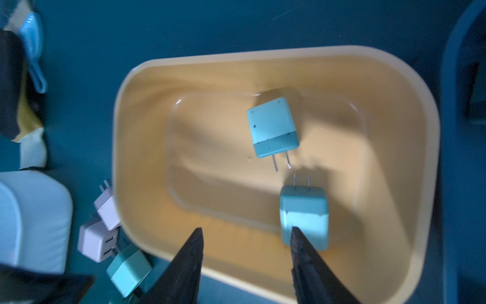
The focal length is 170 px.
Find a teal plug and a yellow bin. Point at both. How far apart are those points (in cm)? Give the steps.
Teal plug: pixel (304, 208), depth ≈ 14.8 cm
Yellow bin: pixel (191, 176), depth ≈ 21.4 cm
Difference in the image plane ≈ 11.9 cm
Depth difference = 21.4 - 14.8 = 6.6 cm
Straight-line distance = √(difference in the image plane² + depth difference²) = √(11.9² + 6.6²) = 13.6 cm
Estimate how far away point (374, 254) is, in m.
0.128
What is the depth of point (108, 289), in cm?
27.6
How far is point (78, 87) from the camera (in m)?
0.283
